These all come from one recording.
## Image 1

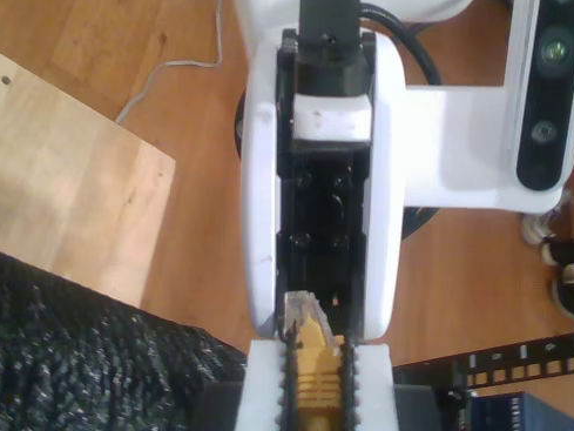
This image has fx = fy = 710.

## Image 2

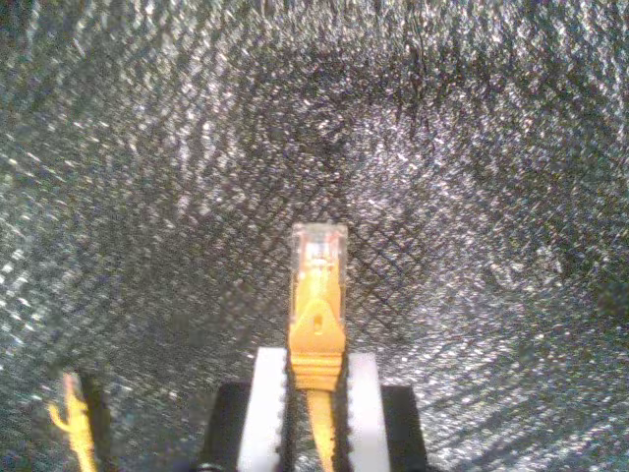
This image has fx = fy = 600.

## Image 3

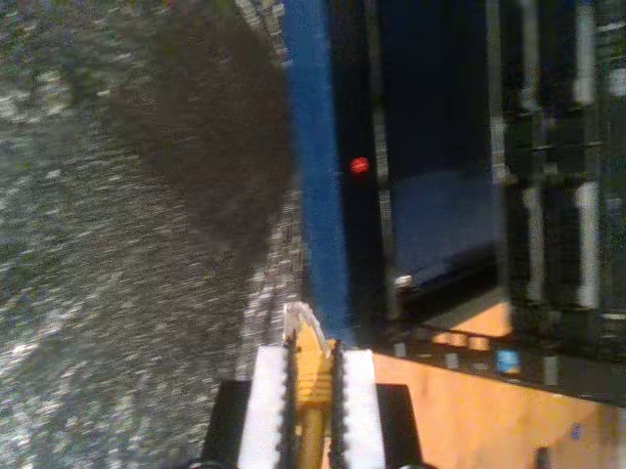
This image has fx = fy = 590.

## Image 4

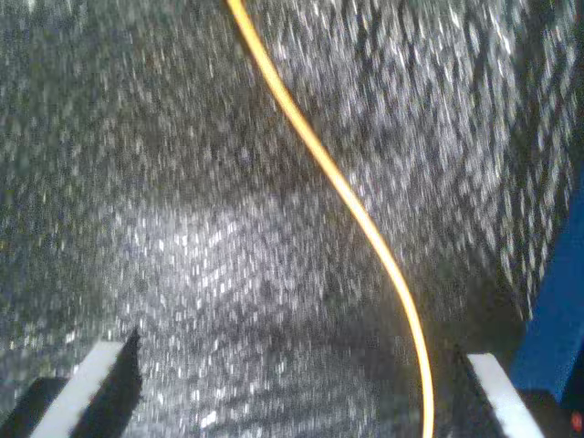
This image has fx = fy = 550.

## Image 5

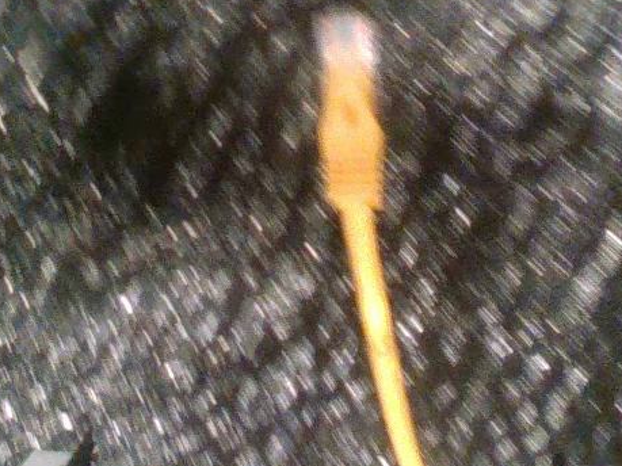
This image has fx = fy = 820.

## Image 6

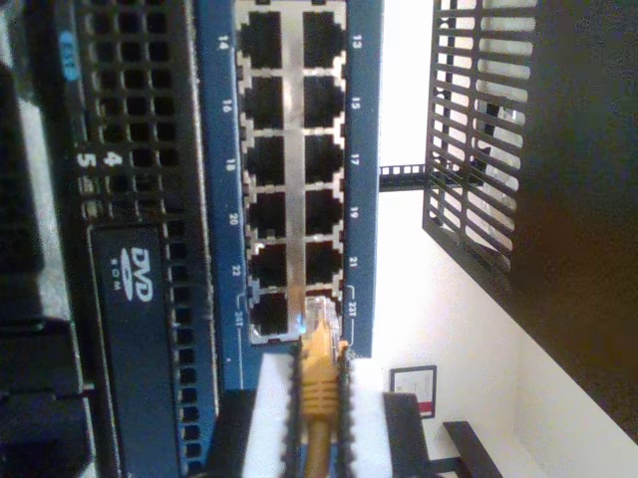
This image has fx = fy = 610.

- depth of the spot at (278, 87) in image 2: 0.29 m
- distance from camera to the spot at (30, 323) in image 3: 0.26 m
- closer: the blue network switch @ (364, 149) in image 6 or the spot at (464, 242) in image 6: the blue network switch @ (364, 149) in image 6
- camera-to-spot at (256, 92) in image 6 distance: 0.15 m
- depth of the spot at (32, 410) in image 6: 0.15 m
